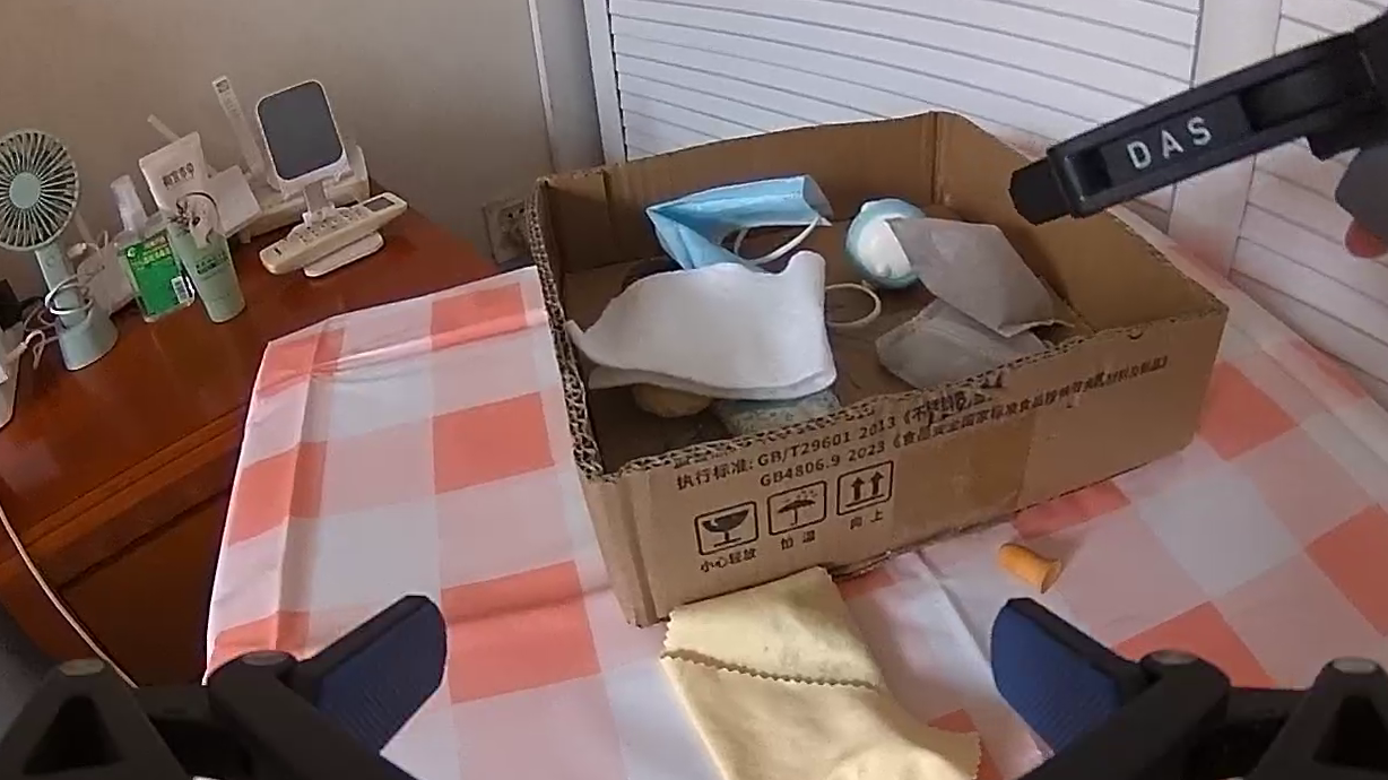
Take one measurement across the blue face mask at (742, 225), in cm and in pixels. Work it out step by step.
True size: about 8.8 cm
Edge pixels: (660, 241), (829, 210)
Apparent size = sqrt((829 - 660)^2 + (241 - 210)^2) = 172 px
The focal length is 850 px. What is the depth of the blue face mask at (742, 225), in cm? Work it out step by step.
Depth = focal length * true size / apparent size = 850 * 8.8 / 172 = 43.5 cm
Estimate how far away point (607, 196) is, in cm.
45.3
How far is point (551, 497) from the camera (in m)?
0.355
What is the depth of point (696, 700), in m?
0.269
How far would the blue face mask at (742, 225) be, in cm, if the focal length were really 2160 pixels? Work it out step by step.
Depth = focal length * true size / apparent size = 2160 * 8.8 / 172 = 110.5 cm
